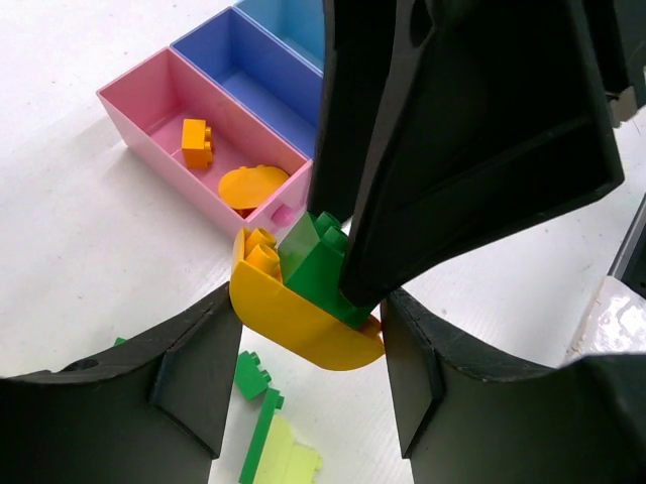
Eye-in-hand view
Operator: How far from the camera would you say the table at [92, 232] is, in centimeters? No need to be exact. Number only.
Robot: 34
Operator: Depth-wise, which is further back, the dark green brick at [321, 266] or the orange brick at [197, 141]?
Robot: orange brick
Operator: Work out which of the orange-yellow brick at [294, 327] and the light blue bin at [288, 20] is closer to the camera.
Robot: orange-yellow brick
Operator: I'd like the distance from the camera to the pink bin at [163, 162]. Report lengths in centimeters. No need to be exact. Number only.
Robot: 32
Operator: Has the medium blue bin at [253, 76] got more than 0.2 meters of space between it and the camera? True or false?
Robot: true
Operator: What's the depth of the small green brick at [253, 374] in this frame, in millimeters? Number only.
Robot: 287
